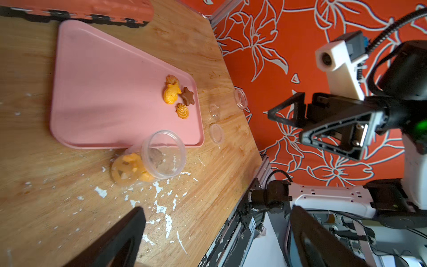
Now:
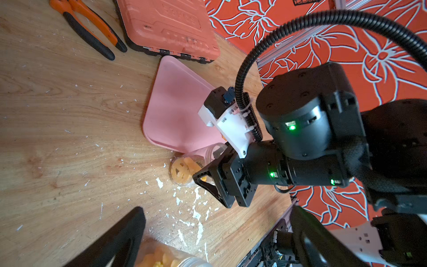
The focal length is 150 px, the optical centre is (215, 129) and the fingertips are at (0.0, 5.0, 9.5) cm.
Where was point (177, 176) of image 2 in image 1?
[121, 178]
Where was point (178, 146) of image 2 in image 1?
[117, 142]
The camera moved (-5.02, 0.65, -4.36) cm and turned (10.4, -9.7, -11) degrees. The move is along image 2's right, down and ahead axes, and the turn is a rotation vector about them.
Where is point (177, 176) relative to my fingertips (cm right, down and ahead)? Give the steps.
Same point in image 1: (121, 178)
Lens distortion: small
Corrected for the turn = (121, 178) rotated by (-10.4, 9.7, 11) degrees = (139, 187)
Disparity in x = 139 - 177 = -38 px
Pixels from centre = 139 - 215 = -76 px
Depth = (focal length * move right - pixels from centre * move ahead) / disparity = (150 * (-5.02) - (-76) * (-4.36)) / (-38) = (-753 - 331.36) / (-38) = -1084.36 / (-38) = 28.5 cm
Right of the camera: about -7.4 cm
Down from the camera: about 8.3 cm
From the fingertips = (right, down, depth) - fingertips = (-7.4, 8.3, 28.5) - (0.0, 5.0, 9.5) = (-7.4, 3.3, 19.0) cm
Between the fingers? no
